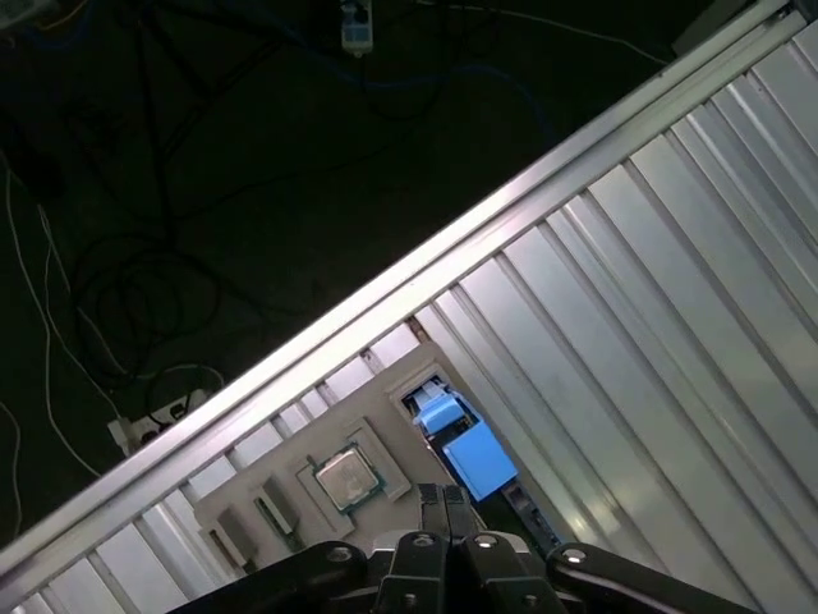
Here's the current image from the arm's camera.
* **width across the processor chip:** 1.4 inches
